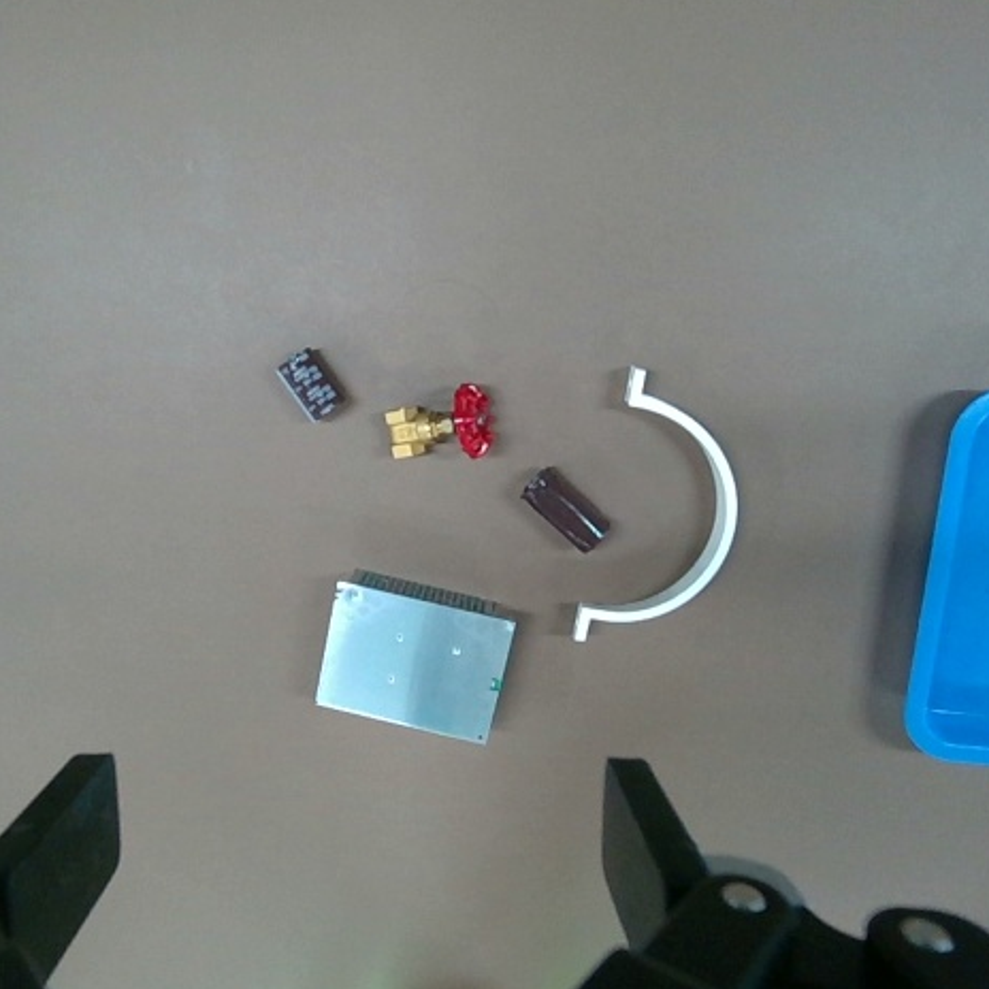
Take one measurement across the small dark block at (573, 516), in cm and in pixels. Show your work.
True size ≈ 6.3 cm
Endpoints: (534, 479), (599, 540)
Apparent size = √((599 - 534)² + (540 - 479)²) = 89 px
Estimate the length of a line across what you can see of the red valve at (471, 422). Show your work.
True size ≈ 4.9 cm
Endpoints: (467, 384), (476, 456)
Apparent size = √((476 - 467)² + (456 - 384)²) = 73 px
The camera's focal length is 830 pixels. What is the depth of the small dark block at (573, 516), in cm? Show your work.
Distance = focal length × true size / apparent size = 830 × 6.3 / 89 = 58.8 cm
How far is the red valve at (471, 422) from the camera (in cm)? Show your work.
Distance = focal length × true size / apparent size = 830 × 4.9 / 73 = 55.7 cm
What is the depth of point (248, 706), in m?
0.66
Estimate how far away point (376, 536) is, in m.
0.62
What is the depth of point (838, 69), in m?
0.53
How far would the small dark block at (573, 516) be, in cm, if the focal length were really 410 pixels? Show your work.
Distance = focal length × true size / apparent size = 410 × 6.3 / 89 = 29.0 cm
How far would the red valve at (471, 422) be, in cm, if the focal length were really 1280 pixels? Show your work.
Distance = focal length × true size / apparent size = 1280 × 4.9 / 73 = 85.9 cm
